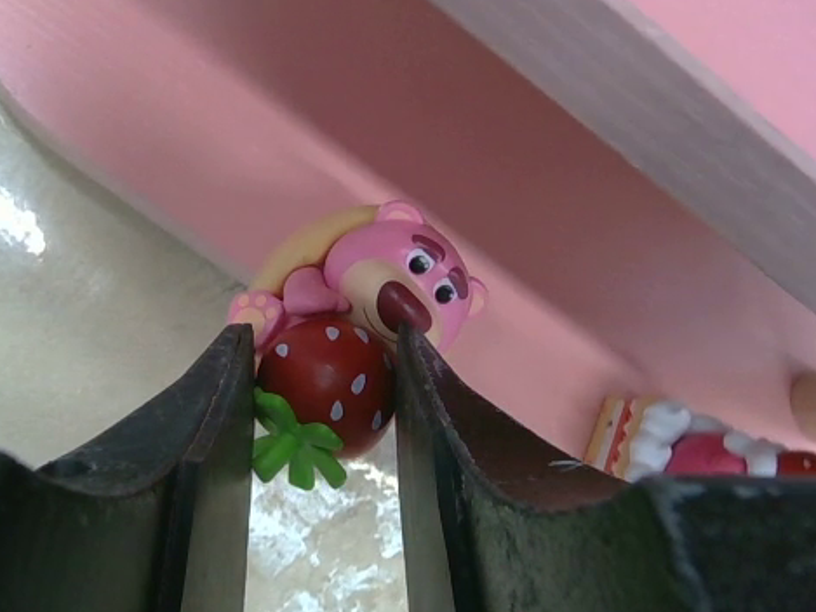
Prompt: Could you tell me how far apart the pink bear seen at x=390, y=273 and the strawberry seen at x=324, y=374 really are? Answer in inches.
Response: roughly 1.2 inches

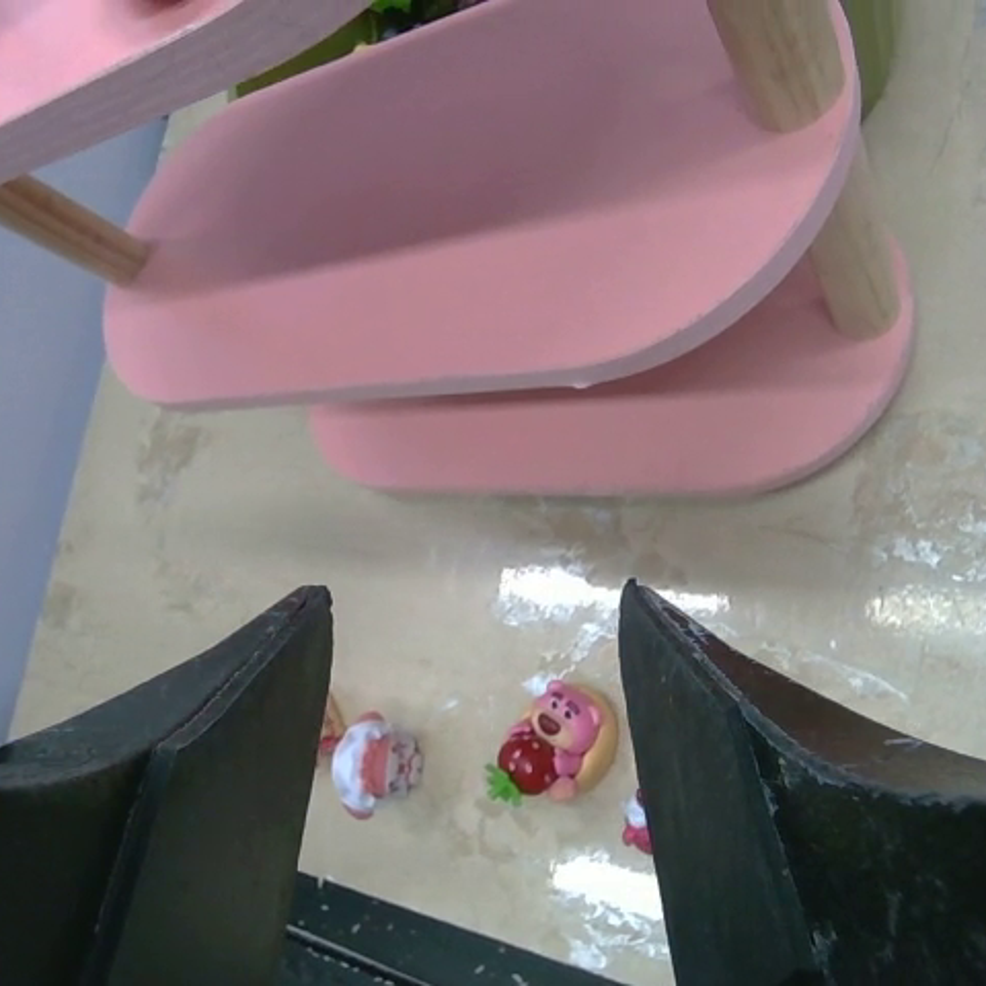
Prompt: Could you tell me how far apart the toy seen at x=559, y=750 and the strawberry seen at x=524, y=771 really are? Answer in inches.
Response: roughly 0.9 inches

